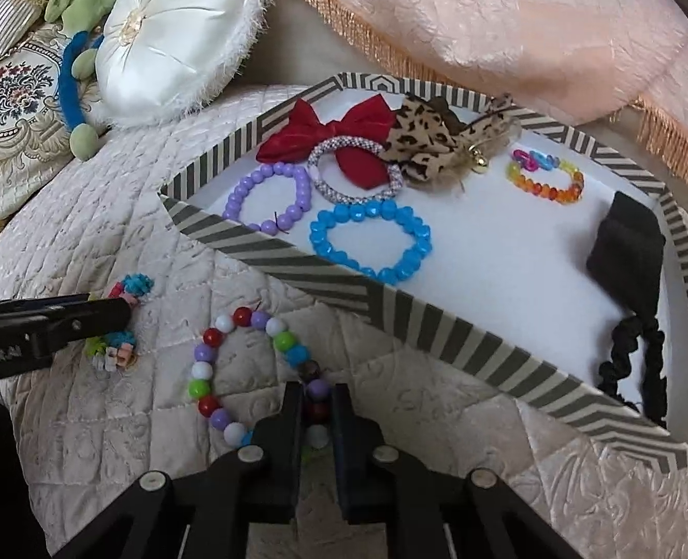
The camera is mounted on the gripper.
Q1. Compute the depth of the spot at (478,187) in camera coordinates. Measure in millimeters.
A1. 194 mm

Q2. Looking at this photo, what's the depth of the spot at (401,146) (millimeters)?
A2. 173 mm

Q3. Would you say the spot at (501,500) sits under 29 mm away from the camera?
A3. no

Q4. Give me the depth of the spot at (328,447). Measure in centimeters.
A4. 10.9 cm

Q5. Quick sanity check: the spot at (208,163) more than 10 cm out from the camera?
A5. yes

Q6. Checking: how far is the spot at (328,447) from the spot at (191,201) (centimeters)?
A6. 17.4 cm

